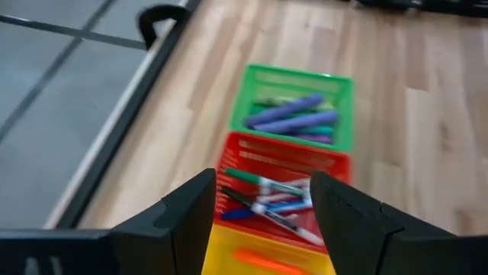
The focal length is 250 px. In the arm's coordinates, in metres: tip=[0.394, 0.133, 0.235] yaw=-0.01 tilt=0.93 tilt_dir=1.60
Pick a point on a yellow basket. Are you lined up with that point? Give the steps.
Yellow basket: at (229, 240)
Where the gripper would land if lowered vertically: (266, 253)
Gap right in the image ≈ -0.043 m
Gap up in the image ≈ 0.016 m
Image right, in the arm's axes = (cos(yaw), sin(yaw)) = (cos(-0.01), sin(-0.01)) = (1.000, -0.010)
Image up, in the arm's axes = (-sin(yaw), cos(yaw)) = (0.010, 1.000)
Move = gap right × image right + gap up × image up = -0.043 × (1.000, -0.010) + 0.016 × (0.010, 1.000) = (-0.043, 0.016) m
Goal = tip + move = (0.394, 0.133) + (-0.043, 0.016) = (0.351, 0.149) m
Distance to move = √((-0.043)² + 0.016²) = 0.046 m
Lined up (within 0.02 m)? 0.046 ≥ 0.02, so no
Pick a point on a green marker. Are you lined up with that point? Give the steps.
Green marker: at (253, 179)
Where the gripper would land if lowered vertically: (266, 253)
Gap right in the image ≈ -0.013 m
Gap up in the image ≈ 0.080 m
Image right, in the arm's axes = (cos(yaw), sin(yaw)) = (cos(-0.01), sin(-0.01)) = (1.000, -0.010)
Image up, in the arm's axes = (-sin(yaw), cos(yaw)) = (0.010, 1.000)
Move = gap right × image right + gap up × image up = -0.013 × (1.000, -0.010) + 0.080 × (0.010, 1.000) = (-0.012, 0.080) m
Goal = tip + move = (0.394, 0.133) + (-0.012, 0.080) = (0.382, 0.213) m
Distance to move = √((-0.012)² + 0.080²) = 0.081 m
Lined up (within 0.02 m)? 0.081 ≥ 0.02, so no
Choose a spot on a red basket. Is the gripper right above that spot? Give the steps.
Red basket: at (282, 160)
Where the gripper would land if lowered vertically: (266, 253)
Gap right in the image ≈ 0.026 m
Gap up in the image ≈ 0.111 m
Image right, in the arm's axes = (cos(yaw), sin(yaw)) = (cos(-0.01), sin(-0.01)) = (1.000, -0.010)
Image up, in the arm's axes = (-sin(yaw), cos(yaw)) = (0.010, 1.000)
Move = gap right × image right + gap up × image up = 0.026 × (1.000, -0.010) + 0.111 × (0.010, 1.000) = (0.027, 0.111) m
Goal = tip + move = (0.394, 0.133) + (0.027, 0.111) = (0.421, 0.244) m
Distance to move = √(0.027² + 0.111²) = 0.114 m
Lined up (within 0.02 m)? 0.114 ≥ 0.02, so no
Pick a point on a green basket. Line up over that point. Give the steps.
Green basket: at (268, 80)
Where the gripper would land if lowered vertically: (266, 253)
Gap right in the image ≈ 0.014 m
Gap up in the image ≈ 0.232 m
Image right, in the arm's axes = (cos(yaw), sin(yaw)) = (cos(-0.01), sin(-0.01)) = (1.000, -0.010)
Image up, in the arm's axes = (-sin(yaw), cos(yaw)) = (0.010, 1.000)
Move = gap right × image right + gap up × image up = 0.014 × (1.000, -0.010) + 0.232 × (0.010, 1.000) = (0.016, 0.232) m
Goal = tip + move = (0.394, 0.133) + (0.016, 0.232) = (0.410, 0.365) m
Distance to move = √(0.016² + 0.232²) = 0.233 m
Lined up before the move (within 0.02 m)? 0.233 ≥ 0.02, so no
